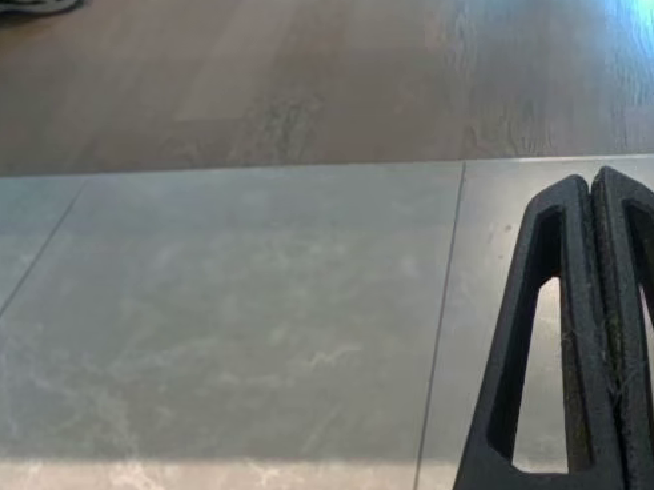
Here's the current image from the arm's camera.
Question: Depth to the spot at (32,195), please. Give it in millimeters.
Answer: 1401

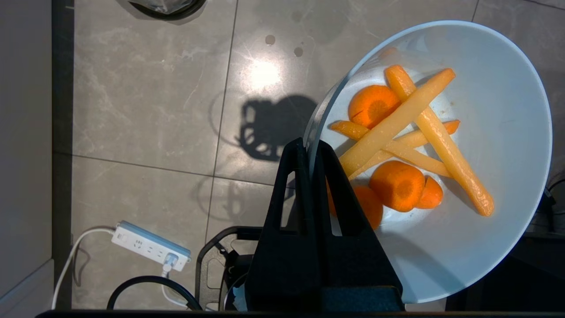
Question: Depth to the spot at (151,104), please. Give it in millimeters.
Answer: 725

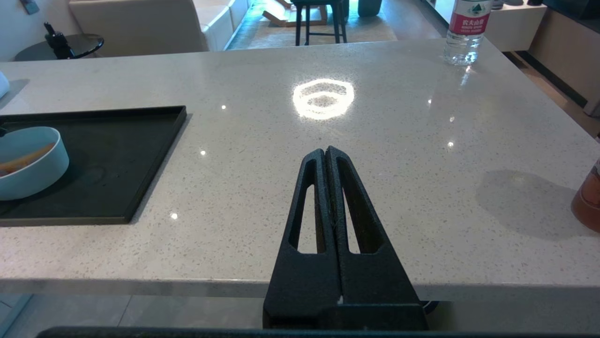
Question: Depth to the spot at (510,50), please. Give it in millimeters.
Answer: 2268

